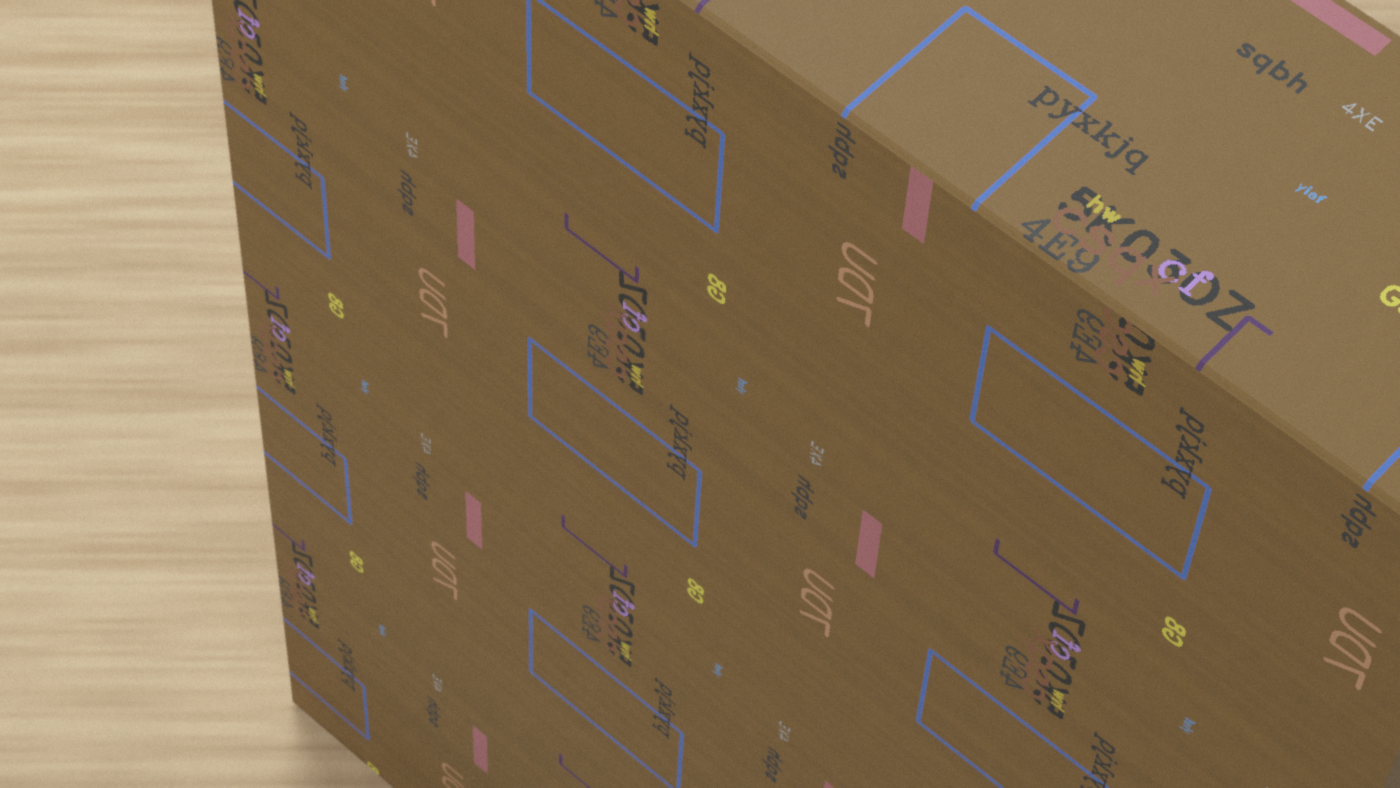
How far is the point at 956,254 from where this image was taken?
0.42 m

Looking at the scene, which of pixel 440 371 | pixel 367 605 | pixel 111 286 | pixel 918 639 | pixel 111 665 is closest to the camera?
pixel 918 639

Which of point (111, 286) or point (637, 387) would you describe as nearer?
point (637, 387)

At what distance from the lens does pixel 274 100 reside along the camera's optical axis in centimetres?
52.7

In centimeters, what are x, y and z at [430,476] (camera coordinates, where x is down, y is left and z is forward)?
(1.3, 4.4, 57.5)

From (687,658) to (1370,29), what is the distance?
0.551 ft

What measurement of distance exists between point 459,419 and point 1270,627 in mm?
168

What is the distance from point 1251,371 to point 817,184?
0.206ft

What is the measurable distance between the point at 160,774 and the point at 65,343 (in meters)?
0.10

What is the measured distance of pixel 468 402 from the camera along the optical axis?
546 millimetres

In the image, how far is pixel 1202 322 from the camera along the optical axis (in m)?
0.40

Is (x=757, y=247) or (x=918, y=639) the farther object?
(x=918, y=639)

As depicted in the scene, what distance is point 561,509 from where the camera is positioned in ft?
1.79

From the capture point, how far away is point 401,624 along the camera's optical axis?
2.050ft

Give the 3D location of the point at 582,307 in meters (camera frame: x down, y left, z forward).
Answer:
(-0.012, 0.017, 0.499)

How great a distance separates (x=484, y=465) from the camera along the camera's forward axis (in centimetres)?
55.7

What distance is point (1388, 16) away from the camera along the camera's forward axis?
2.640 ft

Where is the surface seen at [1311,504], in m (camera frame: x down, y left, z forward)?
(0.013, -0.069, 0.402)

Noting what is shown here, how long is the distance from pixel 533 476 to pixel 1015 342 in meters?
0.14

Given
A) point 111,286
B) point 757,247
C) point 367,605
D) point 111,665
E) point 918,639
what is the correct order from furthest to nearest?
point 111,286
point 111,665
point 367,605
point 918,639
point 757,247

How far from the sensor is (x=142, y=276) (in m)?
0.75

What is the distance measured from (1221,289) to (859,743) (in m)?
0.14
